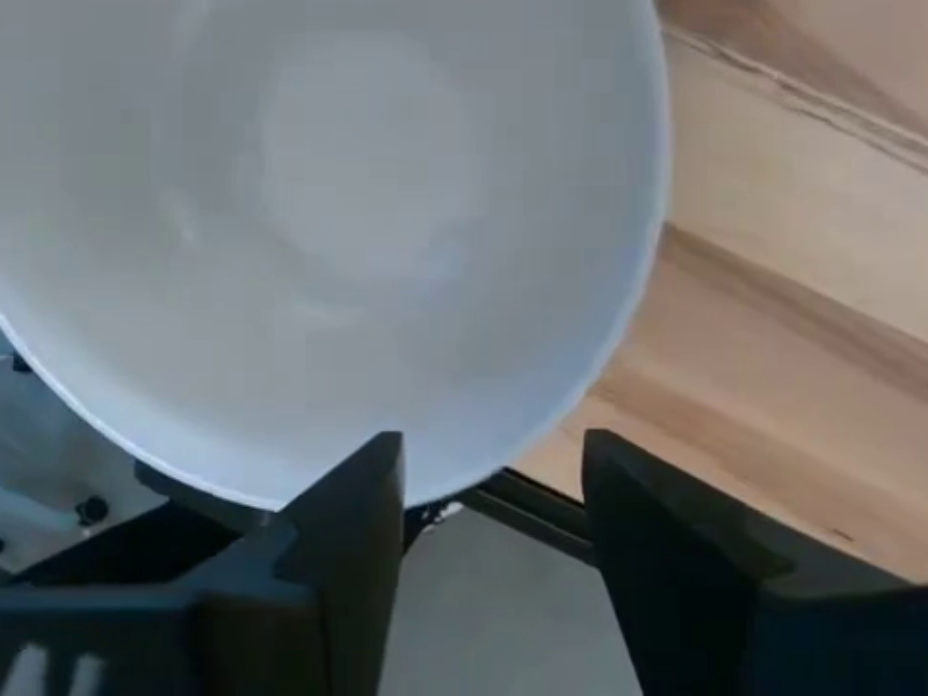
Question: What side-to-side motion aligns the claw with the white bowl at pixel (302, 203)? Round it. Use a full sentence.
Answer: The side-to-side move that centers the gripper on the white bowl at pixel (302, 203) is 2 in to the left.

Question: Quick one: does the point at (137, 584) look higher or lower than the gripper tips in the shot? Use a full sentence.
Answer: In the shot, the point at (137, 584) appears lower than the gripper tips.

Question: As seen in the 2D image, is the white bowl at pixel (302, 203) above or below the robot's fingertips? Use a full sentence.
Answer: The white bowl at pixel (302, 203) appears above the robot's fingertips in the 2D image.

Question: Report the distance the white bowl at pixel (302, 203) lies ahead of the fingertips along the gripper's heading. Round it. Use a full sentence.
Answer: In the pointing direction, the distance still to close between the jaws and the white bowl at pixel (302, 203) is 4 in.

